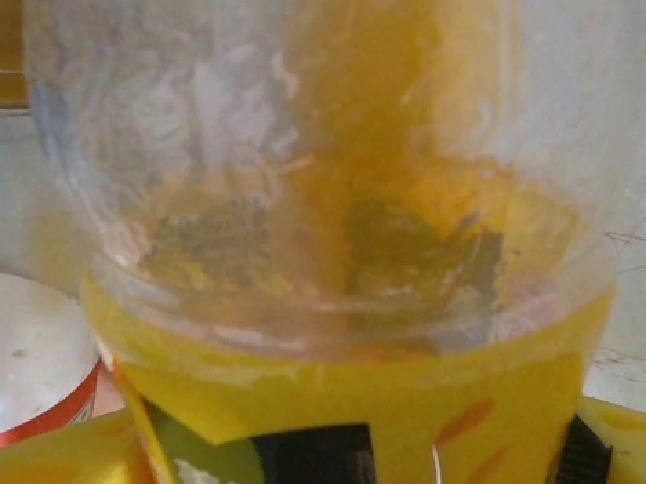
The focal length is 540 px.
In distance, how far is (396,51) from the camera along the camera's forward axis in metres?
0.08

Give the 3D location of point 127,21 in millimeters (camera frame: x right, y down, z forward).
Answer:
(-35, -40, 97)

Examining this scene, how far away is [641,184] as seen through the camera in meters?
0.09

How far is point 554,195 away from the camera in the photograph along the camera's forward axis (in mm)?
90

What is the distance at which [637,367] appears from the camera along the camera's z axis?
9.7 centimetres

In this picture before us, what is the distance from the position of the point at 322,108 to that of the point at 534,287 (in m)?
0.05

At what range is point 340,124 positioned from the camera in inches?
3.51

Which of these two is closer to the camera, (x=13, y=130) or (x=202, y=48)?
(x=202, y=48)

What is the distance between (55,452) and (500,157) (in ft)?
0.26

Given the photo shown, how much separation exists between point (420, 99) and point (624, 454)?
5.8cm

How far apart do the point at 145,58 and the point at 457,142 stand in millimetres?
58

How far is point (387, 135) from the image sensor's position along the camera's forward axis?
0.09m

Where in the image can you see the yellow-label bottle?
[363,232]

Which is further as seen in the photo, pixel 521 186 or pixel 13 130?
pixel 13 130

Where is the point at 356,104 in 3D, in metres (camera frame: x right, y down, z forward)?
(0.006, -0.022, 0.087)

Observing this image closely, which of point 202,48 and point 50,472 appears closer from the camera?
point 50,472

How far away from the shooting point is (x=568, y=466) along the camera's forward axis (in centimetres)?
8.2

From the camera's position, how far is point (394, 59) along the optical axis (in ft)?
0.28
